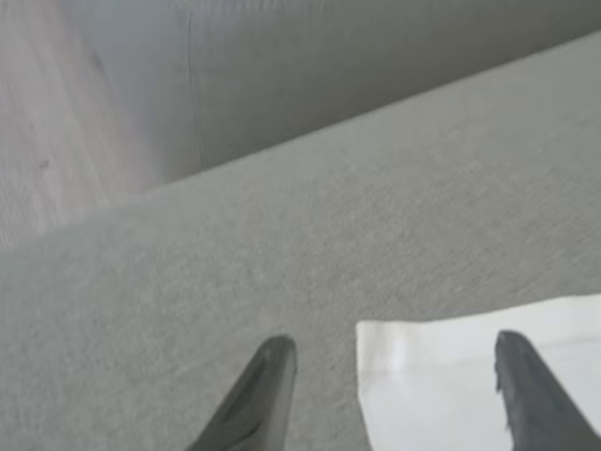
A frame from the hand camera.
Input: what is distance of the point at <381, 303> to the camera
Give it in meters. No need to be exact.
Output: 0.18 m.
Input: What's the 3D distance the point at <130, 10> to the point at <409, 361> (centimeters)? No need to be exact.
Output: 33 cm.
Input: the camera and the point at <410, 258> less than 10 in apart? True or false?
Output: True.
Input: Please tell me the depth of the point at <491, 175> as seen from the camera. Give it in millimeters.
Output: 211 mm.
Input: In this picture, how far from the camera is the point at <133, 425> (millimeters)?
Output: 165 mm.
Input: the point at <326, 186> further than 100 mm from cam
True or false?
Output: True.
